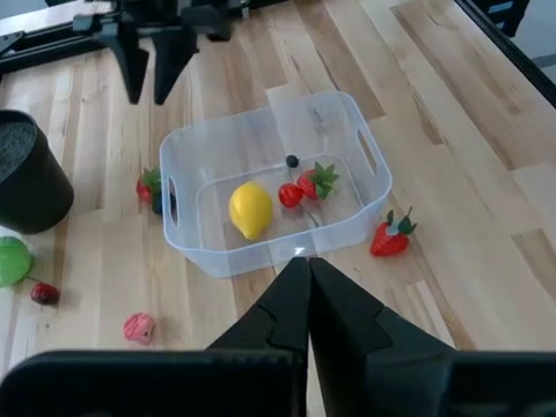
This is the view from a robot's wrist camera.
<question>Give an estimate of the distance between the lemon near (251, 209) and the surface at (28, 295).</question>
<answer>Best guess: 24.4 cm.</answer>
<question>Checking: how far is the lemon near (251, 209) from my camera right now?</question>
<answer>Approximately 35.8 cm.</answer>
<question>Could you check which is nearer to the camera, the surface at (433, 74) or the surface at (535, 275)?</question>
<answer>The closer one is the surface at (535, 275).</answer>
